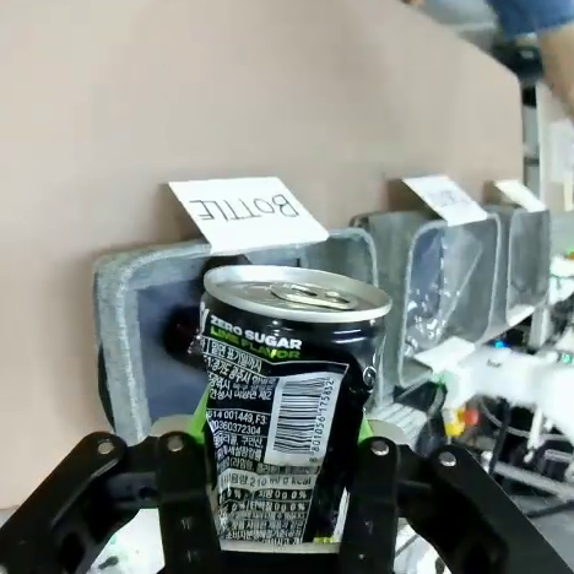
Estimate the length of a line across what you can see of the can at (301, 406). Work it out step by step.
Actual size ≈ 4.1 cm
Endpoints: (203, 398), (362, 412)
Apparent size = √((362 - 203)² + (412 - 398)²) = 160 px
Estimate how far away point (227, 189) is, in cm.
41.9
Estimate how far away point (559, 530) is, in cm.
245.8
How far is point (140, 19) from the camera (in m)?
0.359
